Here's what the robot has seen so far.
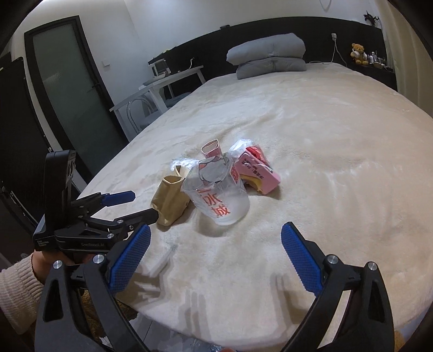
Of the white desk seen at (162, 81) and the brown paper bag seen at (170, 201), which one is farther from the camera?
The white desk
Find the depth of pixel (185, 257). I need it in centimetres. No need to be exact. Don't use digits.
Twenty-one centimetres
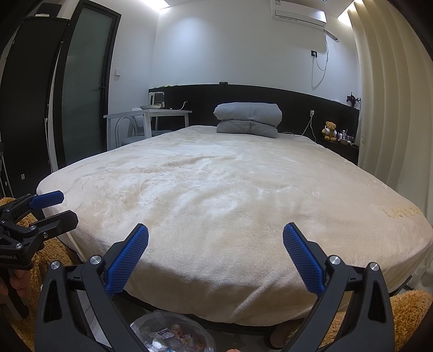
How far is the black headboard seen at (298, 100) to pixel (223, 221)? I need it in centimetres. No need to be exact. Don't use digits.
Two hundred ten centimetres
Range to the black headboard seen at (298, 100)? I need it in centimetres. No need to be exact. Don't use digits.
One hundred seventy-five centimetres
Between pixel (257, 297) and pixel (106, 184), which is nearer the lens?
Pixel (257, 297)
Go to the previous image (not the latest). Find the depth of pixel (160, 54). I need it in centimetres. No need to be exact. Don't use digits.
One hundred sixty-five centimetres
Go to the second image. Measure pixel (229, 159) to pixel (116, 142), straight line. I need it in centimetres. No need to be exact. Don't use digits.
One hundred forty-six centimetres
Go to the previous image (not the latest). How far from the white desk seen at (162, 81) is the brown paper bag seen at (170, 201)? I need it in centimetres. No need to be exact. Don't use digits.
One hundred nineteen centimetres
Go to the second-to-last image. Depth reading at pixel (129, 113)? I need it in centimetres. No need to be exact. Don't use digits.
One hundred forty centimetres
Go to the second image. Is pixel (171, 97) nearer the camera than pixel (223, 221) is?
No
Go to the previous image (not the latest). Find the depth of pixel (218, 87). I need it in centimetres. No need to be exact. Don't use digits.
One hundred fourteen centimetres
